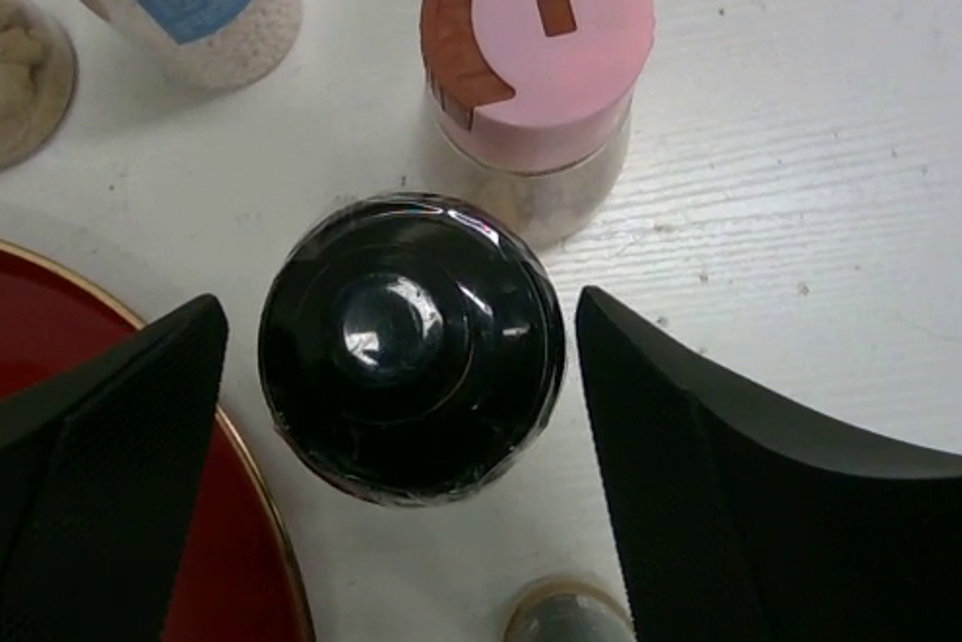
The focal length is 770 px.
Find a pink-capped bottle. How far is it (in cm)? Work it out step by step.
Position in the image: (540, 4)
Edge pixels: (423, 51), (631, 100)
Size in the image = sqrt((631 - 423)^2 + (100 - 51)^2) = 214 px
Actual size ≈ 4.2 cm
Depth = focal length * actual size / size in the image = 770 * 4.2 / 214 = 15.1 cm
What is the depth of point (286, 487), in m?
0.241
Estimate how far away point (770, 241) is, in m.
0.242
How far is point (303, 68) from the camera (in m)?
0.268
